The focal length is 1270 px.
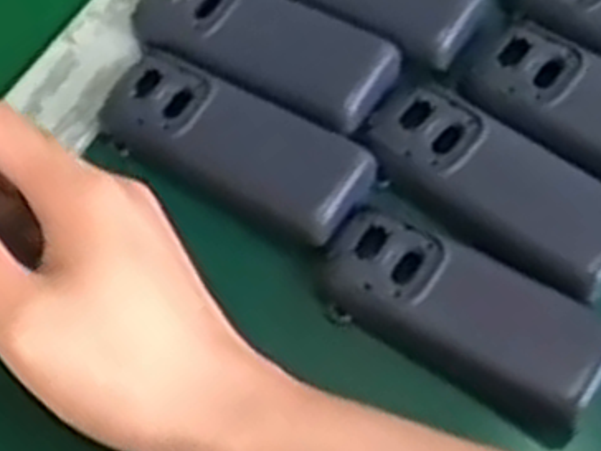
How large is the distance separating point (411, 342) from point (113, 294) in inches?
4.53

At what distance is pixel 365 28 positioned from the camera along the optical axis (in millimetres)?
489

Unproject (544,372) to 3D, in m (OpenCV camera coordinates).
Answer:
(0.081, 0.049, 0.424)

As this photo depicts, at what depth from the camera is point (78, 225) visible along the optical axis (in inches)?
15.19

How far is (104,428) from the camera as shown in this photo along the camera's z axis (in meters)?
0.38

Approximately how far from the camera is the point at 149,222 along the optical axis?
403mm

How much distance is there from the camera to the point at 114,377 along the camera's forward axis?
0.37 metres

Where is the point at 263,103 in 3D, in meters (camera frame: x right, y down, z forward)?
(-0.014, -0.046, 0.476)

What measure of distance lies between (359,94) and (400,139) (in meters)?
0.02

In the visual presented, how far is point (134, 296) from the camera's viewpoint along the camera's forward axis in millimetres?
383

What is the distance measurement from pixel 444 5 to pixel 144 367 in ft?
0.66

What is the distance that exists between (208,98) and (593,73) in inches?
5.65

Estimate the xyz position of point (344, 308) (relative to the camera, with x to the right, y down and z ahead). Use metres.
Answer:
(0.015, 0.029, 0.451)

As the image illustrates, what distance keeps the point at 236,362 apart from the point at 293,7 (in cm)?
16.5

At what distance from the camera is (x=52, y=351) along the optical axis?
0.37 meters

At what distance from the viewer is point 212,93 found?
1.565 ft

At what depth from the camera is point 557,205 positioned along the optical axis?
453 mm
